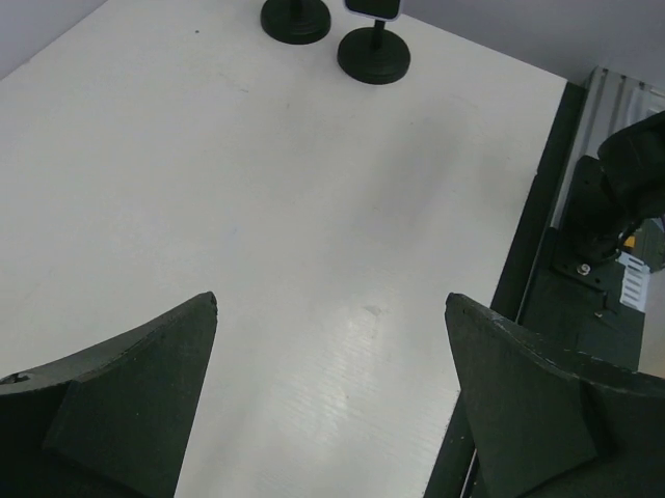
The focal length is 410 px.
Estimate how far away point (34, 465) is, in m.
0.063
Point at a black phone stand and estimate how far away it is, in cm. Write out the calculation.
Position in the image: (294, 21)
Edges: (261, 22), (329, 22)
Apparent size = 329 - 261 = 68 px
Real size ≈ 10.6 cm
Depth = focal length * real size / apparent size = 410 * 10.6 / 68 = 63.9 cm
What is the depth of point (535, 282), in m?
0.476
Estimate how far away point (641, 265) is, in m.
0.502
